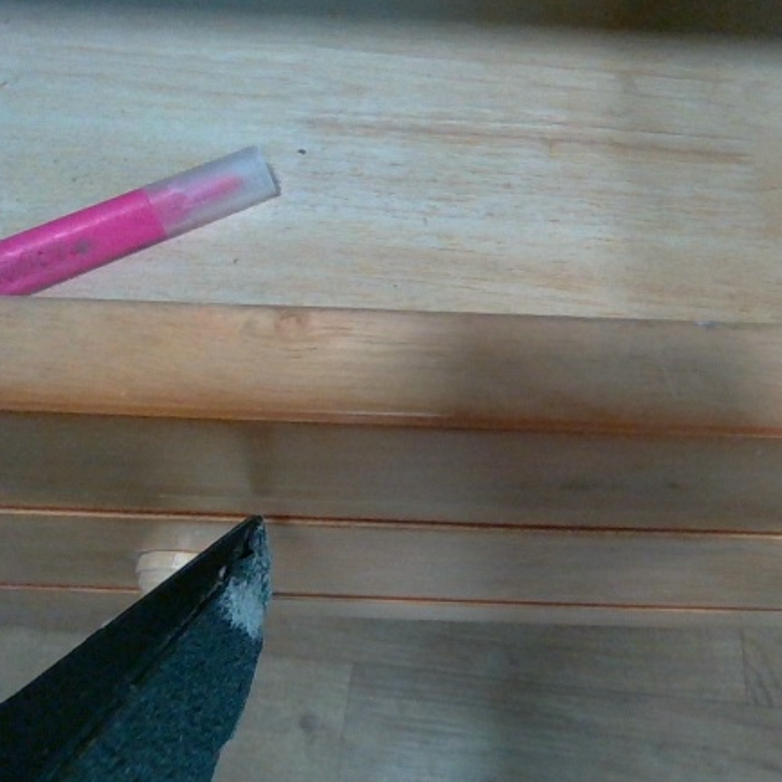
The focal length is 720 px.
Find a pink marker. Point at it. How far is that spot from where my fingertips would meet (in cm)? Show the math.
Where the fingertips would meet: pixel (549, 534), depth ≈ 10.0 cm
Pink marker: pixel (87, 244), depth ≈ 20.3 cm
Ahead = object depth - fingertip depth = 20.3 - 10.0 = 10.3 cm
Right of the fingertips ≈ -12.3 cm
Down from the fingertips ≈ -5.9 cm
Straight-line distance = √(ahead² + right² + down²) = √(10.3² + (-12.3)² + (-5.9)²) = 17.1 cm
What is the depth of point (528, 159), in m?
0.23
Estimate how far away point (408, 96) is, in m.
0.24
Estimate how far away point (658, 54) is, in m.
0.25
